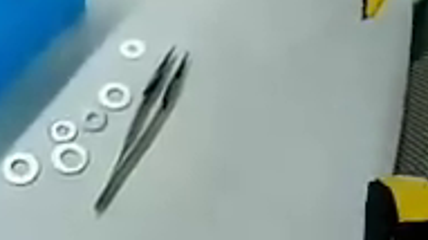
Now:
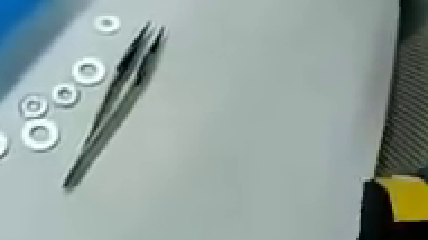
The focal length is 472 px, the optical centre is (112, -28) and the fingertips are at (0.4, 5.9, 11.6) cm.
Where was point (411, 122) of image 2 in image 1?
[421, 139]
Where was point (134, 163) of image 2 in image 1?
[161, 185]
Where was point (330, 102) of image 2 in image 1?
[347, 134]
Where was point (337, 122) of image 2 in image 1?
[354, 154]
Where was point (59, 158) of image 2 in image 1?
[89, 181]
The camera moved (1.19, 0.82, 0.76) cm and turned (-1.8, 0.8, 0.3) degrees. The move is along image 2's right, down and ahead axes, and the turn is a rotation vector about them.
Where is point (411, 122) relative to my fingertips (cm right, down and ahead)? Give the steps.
Match in image 1: (421, 139)
Lens distortion: too large to triangulate
Estimated depth: about 26.7 cm
Right of the camera: about 20.6 cm
Down from the camera: about 10.4 cm
From the fingertips = (right, down, depth) - fingertips = (20.6, 10.4, 26.7) - (0.4, 5.9, 11.6) = (20.2, 4.5, 15.1) cm
If I closed now, would that point be between the fingertips? no
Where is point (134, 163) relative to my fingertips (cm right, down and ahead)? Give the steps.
Match in image 1: (161, 185)
Lens distortion: too large to triangulate
Estimated depth: about 22.5 cm
Right of the camera: about 1.1 cm
Down from the camera: about 9.7 cm
From the fingertips = (right, down, depth) - fingertips = (1.1, 9.7, 22.5) - (0.4, 5.9, 11.6) = (0.7, 3.8, 10.9) cm
If I closed now, would that point be between the fingertips? no
